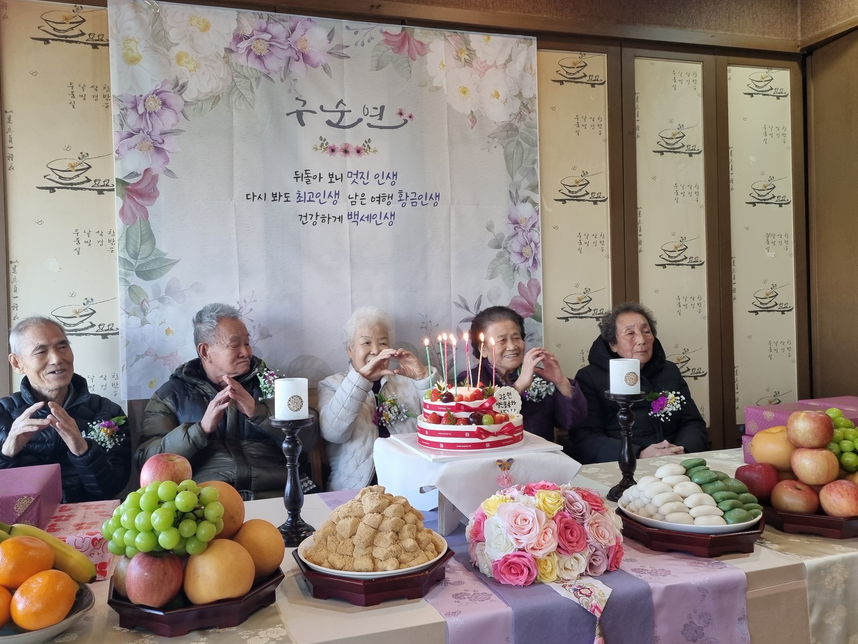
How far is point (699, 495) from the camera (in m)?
1.411
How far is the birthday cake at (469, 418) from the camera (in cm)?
170.4
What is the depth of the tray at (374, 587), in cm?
127.9
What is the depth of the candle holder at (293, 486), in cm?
151.4
